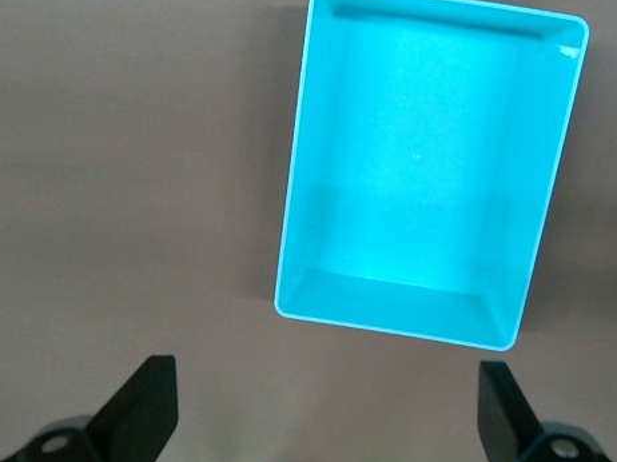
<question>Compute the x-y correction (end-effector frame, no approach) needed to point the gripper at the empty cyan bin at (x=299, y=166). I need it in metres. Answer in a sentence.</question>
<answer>0.050 m left and 0.035 m up should do it.</answer>
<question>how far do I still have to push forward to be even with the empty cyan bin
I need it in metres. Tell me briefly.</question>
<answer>About 0.345 m along the axis.</answer>
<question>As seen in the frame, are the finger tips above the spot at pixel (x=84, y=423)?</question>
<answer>Yes.</answer>
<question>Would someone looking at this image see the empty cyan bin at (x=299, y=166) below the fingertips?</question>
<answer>No.</answer>
